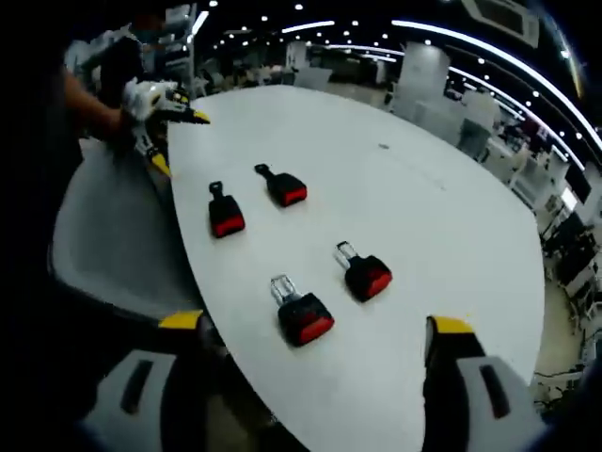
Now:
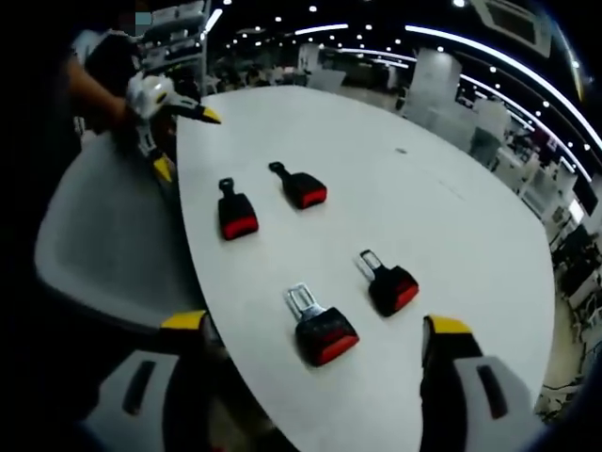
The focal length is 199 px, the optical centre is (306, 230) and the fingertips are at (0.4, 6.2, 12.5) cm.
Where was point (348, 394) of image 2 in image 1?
[327, 372]
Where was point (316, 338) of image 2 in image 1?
[295, 320]
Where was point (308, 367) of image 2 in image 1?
[290, 347]
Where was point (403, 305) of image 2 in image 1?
[378, 292]
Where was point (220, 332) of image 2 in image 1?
[213, 320]
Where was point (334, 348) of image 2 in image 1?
[312, 330]
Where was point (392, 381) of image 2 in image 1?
[369, 362]
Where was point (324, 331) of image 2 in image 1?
[303, 314]
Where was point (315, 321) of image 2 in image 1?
[294, 305]
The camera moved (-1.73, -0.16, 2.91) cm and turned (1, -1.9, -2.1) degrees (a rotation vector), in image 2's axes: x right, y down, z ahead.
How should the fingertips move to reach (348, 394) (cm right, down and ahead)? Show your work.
In image 1: (327, 372)
Lens distortion: too large to triangulate
Estimated depth ≈ 14.0 cm
Right of the camera ≈ 4.1 cm
Down from the camera ≈ 15.7 cm
Offset = (right, down, depth) - fingertips = (4.1, 15.7, 14.0) - (0.4, 6.2, 12.5) = (3.7, 9.5, 1.5) cm
Between the fingers? no
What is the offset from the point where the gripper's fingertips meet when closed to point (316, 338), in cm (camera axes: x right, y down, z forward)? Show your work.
In image 1: (295, 320)
Lens distortion: too large to triangulate
Estimated depth ≈ 16.0 cm
Right of the camera ≈ 0.9 cm
Down from the camera ≈ 9.7 cm
Offset = (right, down, depth) - fingertips = (0.9, 9.7, 16.0) - (0.4, 6.2, 12.5) = (0.5, 3.5, 3.5) cm
Between the fingers? no
